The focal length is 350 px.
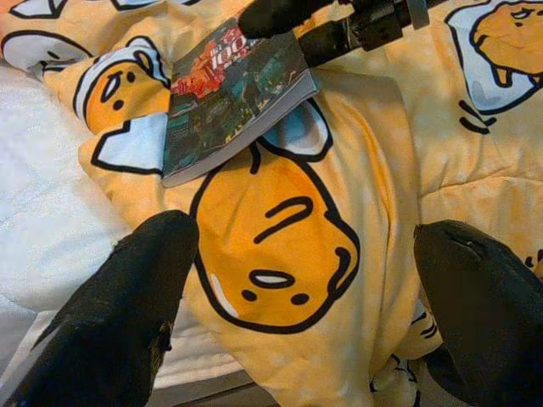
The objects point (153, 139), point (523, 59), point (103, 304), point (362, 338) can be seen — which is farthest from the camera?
point (523, 59)

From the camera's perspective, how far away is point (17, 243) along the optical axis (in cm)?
29.7

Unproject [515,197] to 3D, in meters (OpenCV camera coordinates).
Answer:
(0.214, -0.009, 0.310)

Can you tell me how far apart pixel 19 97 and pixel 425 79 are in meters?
0.464

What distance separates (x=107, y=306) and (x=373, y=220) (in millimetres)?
210

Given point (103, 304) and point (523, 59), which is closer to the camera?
point (103, 304)

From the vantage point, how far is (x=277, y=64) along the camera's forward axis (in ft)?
0.849

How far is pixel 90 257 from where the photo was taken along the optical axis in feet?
0.935

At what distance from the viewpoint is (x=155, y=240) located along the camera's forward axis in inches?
3.17

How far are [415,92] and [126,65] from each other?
28.7 centimetres

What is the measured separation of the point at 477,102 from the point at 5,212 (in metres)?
0.459

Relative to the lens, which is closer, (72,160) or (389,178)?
(389,178)

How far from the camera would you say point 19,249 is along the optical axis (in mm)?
294

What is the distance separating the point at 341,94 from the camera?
11.51 inches

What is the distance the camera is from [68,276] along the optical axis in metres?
0.281

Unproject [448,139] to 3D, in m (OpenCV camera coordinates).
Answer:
(0.156, -0.062, 0.315)

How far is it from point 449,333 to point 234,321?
189mm

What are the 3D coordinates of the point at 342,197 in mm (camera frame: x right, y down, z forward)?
(46, -7, 244)

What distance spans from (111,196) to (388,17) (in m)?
0.246

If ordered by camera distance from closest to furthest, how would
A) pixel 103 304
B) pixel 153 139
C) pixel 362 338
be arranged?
pixel 103 304 < pixel 362 338 < pixel 153 139

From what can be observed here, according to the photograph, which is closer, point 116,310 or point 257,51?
point 116,310

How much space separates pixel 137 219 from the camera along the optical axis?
0.895 ft

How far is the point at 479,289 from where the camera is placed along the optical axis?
0.076m
